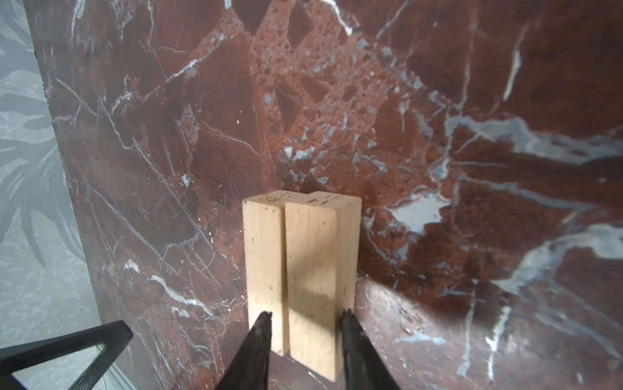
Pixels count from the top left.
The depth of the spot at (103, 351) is 0.15 m.
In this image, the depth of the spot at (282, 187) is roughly 0.13 m.
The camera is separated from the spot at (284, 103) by 0.12 m.
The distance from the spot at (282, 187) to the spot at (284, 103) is 0.04 m.
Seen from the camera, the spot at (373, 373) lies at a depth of 0.06 m.
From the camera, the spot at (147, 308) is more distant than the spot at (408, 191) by 0.19 m.
